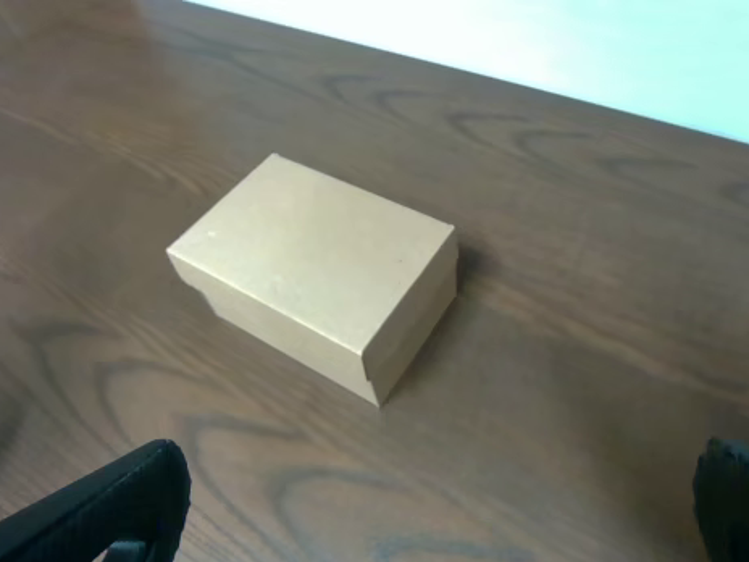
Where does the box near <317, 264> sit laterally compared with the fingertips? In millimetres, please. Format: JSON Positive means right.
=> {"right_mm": -93}
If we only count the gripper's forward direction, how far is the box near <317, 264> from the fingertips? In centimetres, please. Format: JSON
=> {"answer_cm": 30.2}
